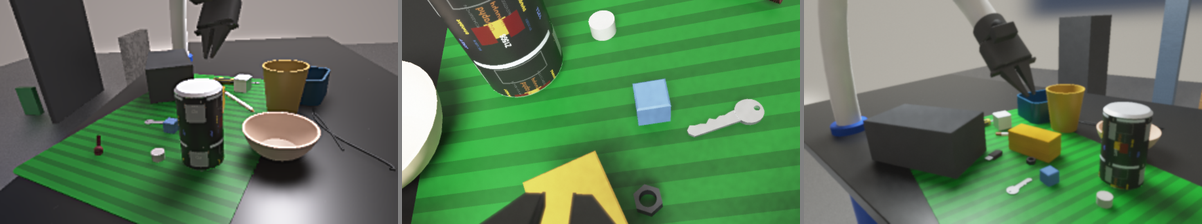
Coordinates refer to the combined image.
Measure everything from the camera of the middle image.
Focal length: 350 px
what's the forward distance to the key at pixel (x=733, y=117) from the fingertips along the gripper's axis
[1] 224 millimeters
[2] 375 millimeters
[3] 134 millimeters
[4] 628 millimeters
[3]
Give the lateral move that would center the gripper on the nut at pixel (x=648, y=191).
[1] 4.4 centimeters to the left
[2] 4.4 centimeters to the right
[2]
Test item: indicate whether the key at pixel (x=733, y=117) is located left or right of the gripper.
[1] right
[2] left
[1]
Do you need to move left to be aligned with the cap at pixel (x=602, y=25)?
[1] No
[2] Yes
[1]
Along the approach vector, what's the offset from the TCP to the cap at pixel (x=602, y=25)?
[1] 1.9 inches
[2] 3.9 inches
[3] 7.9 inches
[3]
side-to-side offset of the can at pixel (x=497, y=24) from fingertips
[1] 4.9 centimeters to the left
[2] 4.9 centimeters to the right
[1]
